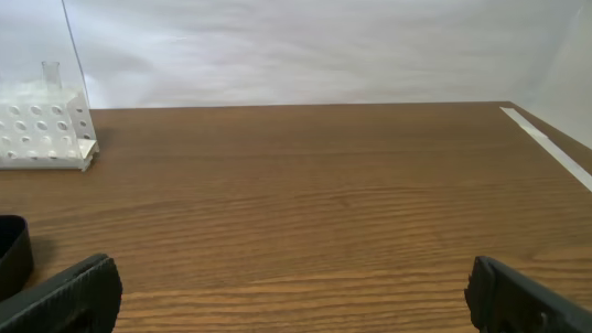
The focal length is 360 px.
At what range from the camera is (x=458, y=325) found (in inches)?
11.26

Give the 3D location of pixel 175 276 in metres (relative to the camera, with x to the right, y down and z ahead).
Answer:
(-0.104, 0.095, 0.311)

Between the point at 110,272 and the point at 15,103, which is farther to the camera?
the point at 15,103

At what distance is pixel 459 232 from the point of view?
0.38 metres

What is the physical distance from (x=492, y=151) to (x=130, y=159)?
51.3 centimetres

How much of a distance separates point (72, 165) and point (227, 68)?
276 mm

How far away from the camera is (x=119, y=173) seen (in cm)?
43.8

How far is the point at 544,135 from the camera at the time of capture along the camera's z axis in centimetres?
60.2

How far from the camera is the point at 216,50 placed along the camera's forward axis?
57.3 cm

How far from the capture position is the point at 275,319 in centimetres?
28.1

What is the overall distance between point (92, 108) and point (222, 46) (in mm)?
237

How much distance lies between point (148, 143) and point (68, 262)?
8.62 inches

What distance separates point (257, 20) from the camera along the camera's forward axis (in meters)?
0.56

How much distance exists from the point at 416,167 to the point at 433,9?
290 mm

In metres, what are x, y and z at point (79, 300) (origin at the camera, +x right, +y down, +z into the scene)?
(-0.050, 0.031, 0.082)

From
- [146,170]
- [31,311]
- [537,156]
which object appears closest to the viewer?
[31,311]

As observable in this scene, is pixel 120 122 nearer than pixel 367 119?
Yes

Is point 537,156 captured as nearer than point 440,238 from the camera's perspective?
No

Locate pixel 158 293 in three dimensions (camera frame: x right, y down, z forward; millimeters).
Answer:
(-113, 105, 294)

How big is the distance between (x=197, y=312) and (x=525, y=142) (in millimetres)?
547

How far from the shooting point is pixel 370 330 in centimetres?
27.8

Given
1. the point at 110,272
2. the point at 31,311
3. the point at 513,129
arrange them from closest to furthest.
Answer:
the point at 31,311, the point at 110,272, the point at 513,129

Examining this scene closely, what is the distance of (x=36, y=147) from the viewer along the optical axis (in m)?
0.42
